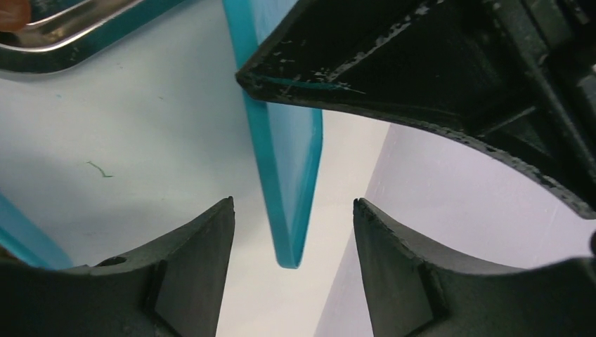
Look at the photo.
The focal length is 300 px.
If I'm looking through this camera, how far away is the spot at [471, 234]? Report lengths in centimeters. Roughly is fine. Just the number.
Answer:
43
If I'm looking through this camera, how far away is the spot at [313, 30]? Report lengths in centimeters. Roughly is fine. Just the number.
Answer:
9
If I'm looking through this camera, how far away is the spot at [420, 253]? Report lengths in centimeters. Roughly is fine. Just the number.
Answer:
8
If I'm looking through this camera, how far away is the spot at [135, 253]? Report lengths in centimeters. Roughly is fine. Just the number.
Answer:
8
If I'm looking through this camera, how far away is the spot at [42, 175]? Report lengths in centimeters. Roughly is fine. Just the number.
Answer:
16
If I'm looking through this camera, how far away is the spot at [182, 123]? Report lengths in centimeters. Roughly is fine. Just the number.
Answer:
22
